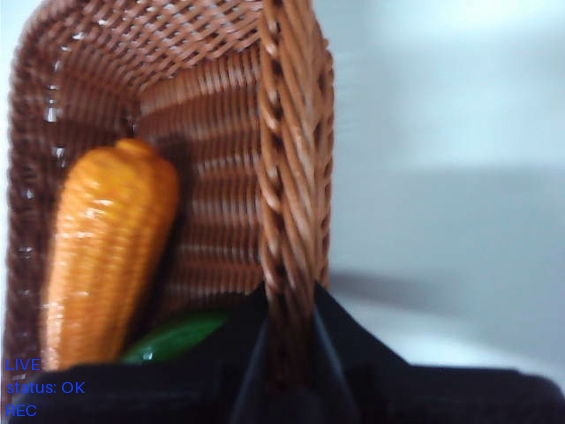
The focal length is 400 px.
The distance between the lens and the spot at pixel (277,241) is 110 millimeters.
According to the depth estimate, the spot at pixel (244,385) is 75 millimeters from the camera.
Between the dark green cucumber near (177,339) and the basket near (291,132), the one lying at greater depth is the dark green cucumber.
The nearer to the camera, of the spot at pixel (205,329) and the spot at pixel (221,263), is the spot at pixel (205,329).
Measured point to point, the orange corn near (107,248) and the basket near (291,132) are 115 millimeters apart.
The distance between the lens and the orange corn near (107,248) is 181 millimeters.
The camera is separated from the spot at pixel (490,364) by 160 millimeters.
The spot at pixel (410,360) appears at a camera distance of 175 millimeters.
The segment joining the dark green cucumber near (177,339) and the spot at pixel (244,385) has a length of 101 millimeters.
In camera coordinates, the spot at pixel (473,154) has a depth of 170 millimeters.
